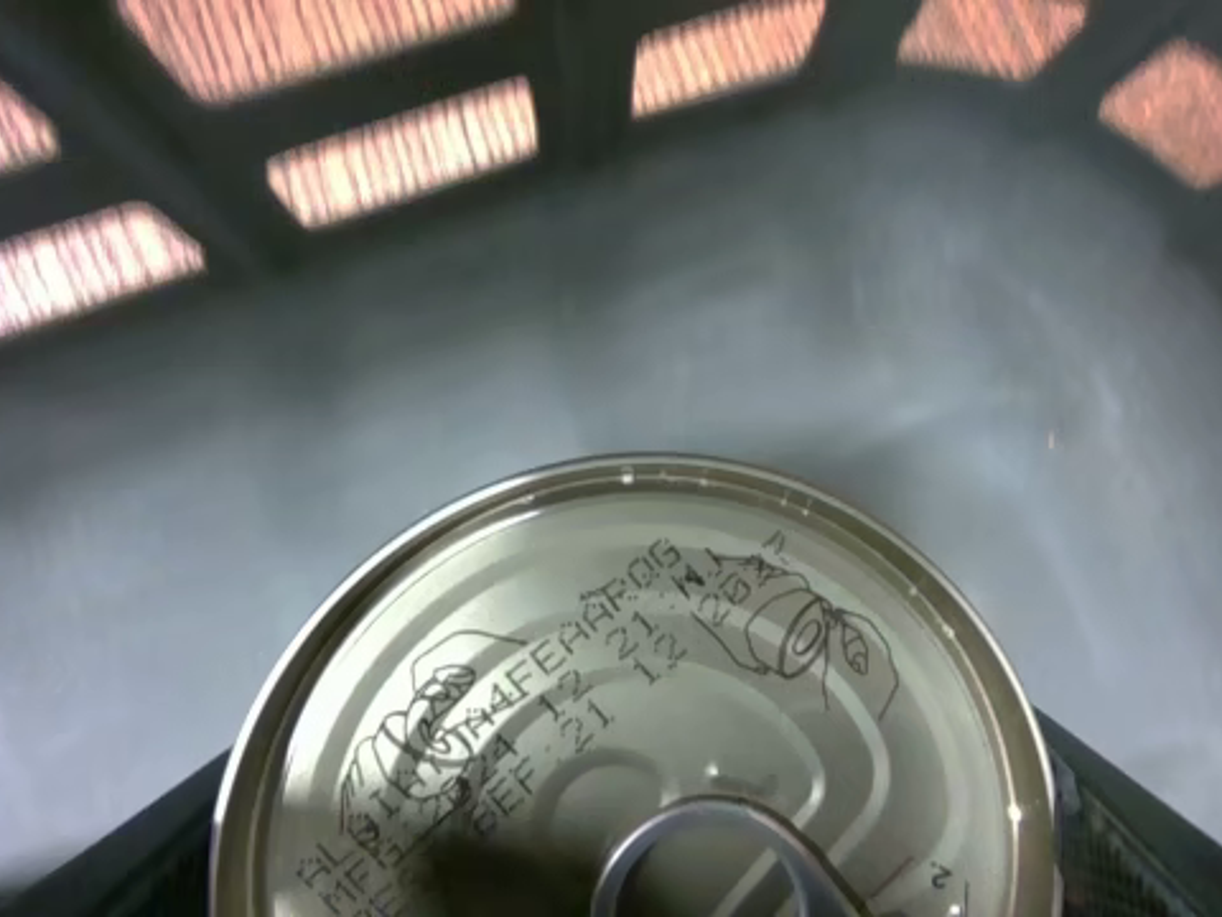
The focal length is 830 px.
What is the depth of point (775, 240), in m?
0.11
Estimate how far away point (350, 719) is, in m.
0.08
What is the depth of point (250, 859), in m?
0.07
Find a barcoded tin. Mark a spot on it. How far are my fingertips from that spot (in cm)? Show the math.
Where the fingertips would meet: pixel (650, 752), depth ≈ 9.5 cm
Barcoded tin: pixel (647, 632), depth ≈ 8.2 cm
Forward = object depth - fingertip depth = 8.2 - 9.5 = -1.3 cm
Right of the fingertips ≈ 0.0 cm
Down from the fingertips ≈ -1.7 cm
Total distance = √(forward² + right² + down²) = √((-1.3)² + 0.0² + (-1.7)²) = 2.1 cm
